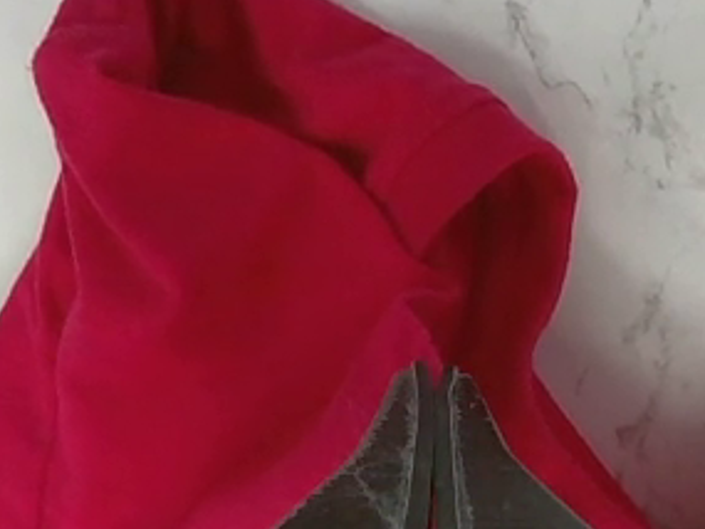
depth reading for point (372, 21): 22.1 cm.
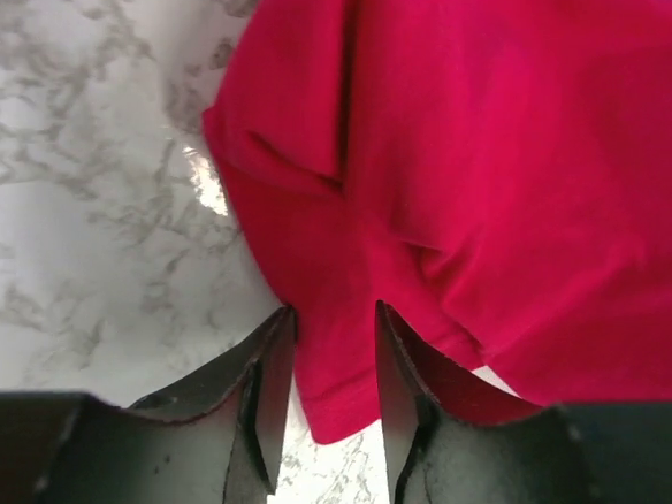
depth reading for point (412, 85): 12.0 cm.
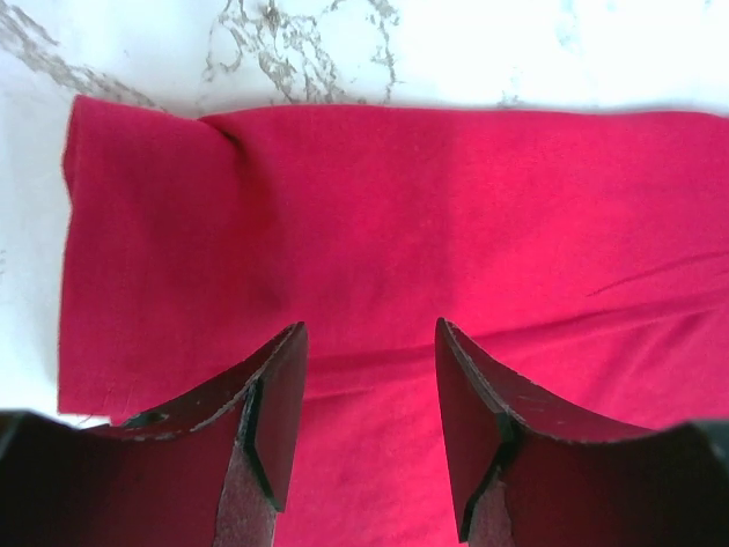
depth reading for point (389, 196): 16.1 cm.
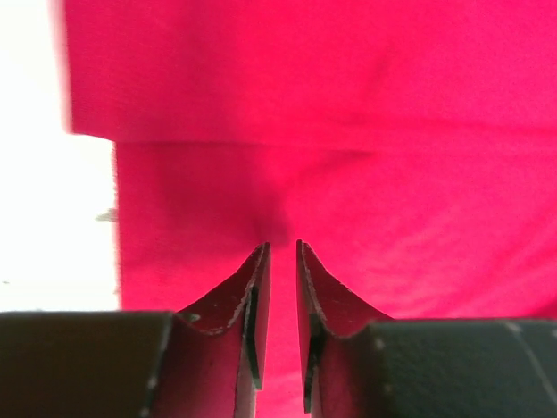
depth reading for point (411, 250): 18.4 cm.
